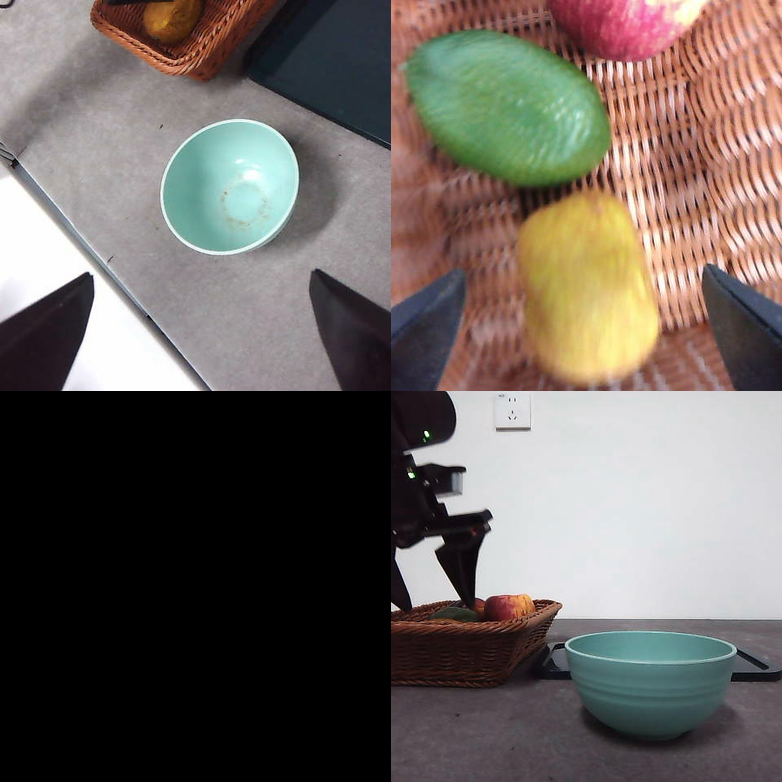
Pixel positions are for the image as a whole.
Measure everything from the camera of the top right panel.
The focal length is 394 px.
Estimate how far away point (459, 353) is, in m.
0.172
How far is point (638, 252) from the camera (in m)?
0.157
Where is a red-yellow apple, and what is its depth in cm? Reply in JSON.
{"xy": [627, 7], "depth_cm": 14.5}
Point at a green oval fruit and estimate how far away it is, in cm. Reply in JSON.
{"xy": [509, 109], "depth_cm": 14.3}
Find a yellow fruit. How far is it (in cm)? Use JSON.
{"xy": [588, 295], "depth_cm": 14.0}
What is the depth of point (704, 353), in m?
0.170
